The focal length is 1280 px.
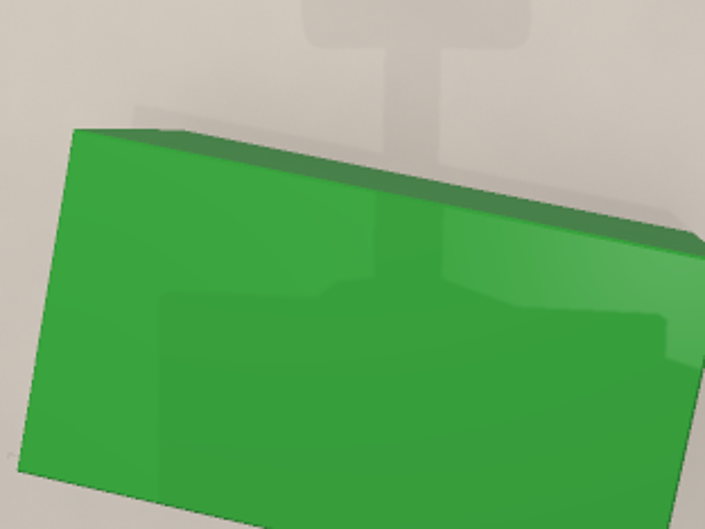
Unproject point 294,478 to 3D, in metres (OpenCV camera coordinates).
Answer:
(-0.014, 0.054, 0.325)

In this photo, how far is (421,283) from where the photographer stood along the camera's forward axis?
31.5 cm

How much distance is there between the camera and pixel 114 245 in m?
0.327

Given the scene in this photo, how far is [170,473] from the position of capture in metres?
0.331

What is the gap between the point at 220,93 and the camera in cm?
41.2

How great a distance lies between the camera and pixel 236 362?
325 millimetres

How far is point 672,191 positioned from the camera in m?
0.391

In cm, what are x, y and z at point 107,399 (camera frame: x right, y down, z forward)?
(-6.2, 3.4, 33.2)

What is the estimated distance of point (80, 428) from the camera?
33.4 centimetres

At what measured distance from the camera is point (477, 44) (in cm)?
39.6

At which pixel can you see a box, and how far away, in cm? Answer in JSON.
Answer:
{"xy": [371, 360], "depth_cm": 31.9}

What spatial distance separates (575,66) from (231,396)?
15.2 cm
